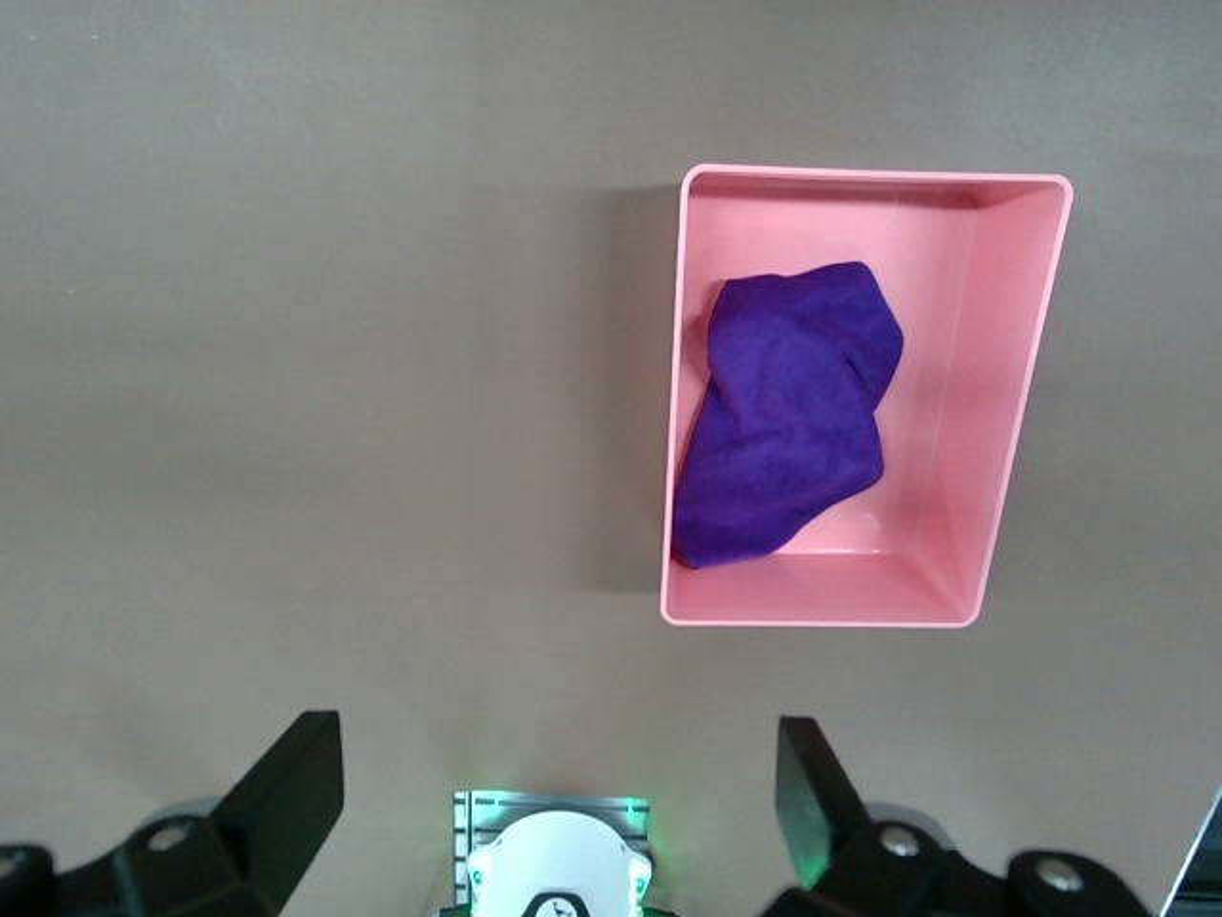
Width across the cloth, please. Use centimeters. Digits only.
14.0
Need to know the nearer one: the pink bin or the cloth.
pink bin
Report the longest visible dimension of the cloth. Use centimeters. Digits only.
23.7
